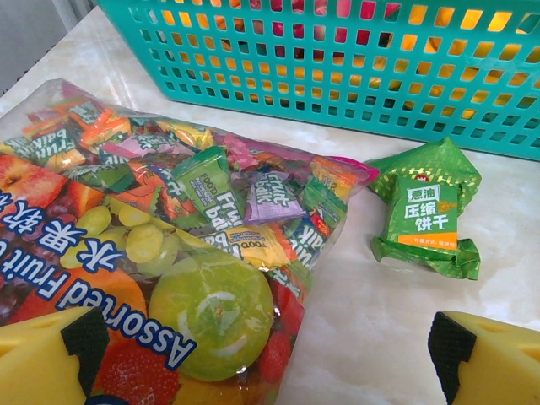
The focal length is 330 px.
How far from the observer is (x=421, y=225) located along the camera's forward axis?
15.5 centimetres

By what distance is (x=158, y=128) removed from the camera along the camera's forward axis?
0.17m

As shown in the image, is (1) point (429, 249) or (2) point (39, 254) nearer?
(2) point (39, 254)

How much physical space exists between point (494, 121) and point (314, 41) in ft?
0.36

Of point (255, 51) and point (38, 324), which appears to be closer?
point (38, 324)

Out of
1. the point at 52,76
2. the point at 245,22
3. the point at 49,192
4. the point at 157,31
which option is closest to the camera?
the point at 49,192

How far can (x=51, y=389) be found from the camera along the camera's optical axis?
73 millimetres

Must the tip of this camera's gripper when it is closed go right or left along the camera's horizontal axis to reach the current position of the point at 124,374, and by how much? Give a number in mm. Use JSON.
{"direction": "left", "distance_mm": 42}

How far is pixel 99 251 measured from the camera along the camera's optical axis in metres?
0.12

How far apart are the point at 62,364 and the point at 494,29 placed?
195 millimetres

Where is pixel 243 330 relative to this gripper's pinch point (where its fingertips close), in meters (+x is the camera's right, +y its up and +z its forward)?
(-0.008, -0.007, 0.015)

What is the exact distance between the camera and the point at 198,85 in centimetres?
22.9

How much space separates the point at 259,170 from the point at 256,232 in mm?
36

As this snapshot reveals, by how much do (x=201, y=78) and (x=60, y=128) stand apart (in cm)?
9.2

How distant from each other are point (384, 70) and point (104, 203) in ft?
0.49

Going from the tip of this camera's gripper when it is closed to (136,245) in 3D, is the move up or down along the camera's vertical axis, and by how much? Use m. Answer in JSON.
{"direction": "up", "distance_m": 0.020}

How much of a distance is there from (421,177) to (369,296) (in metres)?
0.07

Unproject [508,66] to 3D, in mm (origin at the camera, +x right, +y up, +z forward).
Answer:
(111, 63, 149)

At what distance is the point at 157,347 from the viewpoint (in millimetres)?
100

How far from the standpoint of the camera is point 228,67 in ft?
0.67

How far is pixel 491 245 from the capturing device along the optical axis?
16.8 centimetres

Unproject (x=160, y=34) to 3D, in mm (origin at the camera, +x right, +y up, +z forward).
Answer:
(-63, 104, 200)

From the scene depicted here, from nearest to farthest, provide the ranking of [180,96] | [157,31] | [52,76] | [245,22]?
[245,22] < [157,31] < [180,96] < [52,76]

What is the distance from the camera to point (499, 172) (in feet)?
0.65

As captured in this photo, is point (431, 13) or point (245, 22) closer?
point (431, 13)

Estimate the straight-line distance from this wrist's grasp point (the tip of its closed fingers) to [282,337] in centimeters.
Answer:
2.7

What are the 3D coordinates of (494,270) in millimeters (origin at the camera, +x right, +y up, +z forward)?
(112, -32, 159)
